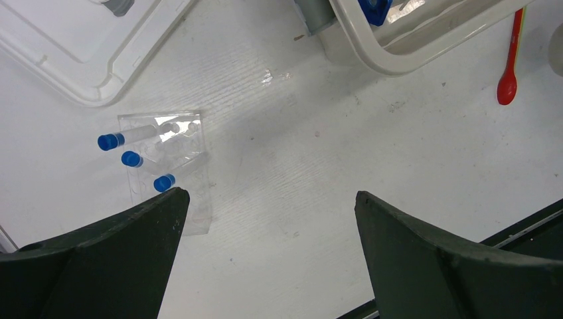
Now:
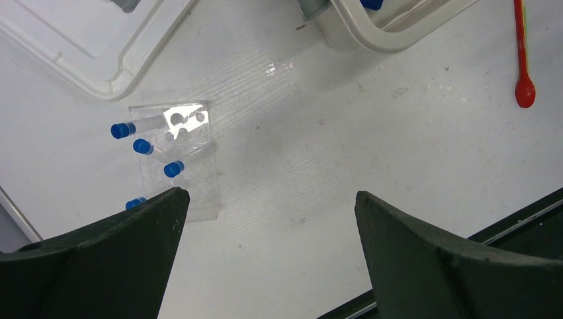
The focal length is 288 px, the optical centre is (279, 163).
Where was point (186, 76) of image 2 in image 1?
[179, 84]
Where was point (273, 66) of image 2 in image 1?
[269, 76]
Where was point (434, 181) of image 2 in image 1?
[429, 196]
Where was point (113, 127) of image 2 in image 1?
[100, 138]
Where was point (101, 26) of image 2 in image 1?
[90, 29]
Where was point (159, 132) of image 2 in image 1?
[149, 142]
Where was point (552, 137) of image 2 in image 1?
[543, 154]
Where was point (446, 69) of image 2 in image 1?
[443, 84]
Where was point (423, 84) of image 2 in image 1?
[420, 98]
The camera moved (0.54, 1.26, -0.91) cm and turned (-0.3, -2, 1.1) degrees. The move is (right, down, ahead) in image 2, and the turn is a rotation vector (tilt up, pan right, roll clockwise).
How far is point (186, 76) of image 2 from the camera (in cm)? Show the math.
Same point in image 1: (179, 84)
Lens distortion: small
Without the rotation = (179, 84) rotated by (0.3, 2, -1.1) degrees = (189, 85)
Disparity in y = 85 − 76 = 9 px, too small to triangulate
Depth by eye ≈ 32.5 cm
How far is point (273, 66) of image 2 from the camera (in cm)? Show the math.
Same point in image 1: (269, 76)
Lens distortion: small
Without the rotation = (269, 76) rotated by (0.3, 2, -1.1) degrees = (277, 75)
Disparity in y = 75 − 66 = 9 px, too small to triangulate
Depth by eye ≈ 33.1 cm
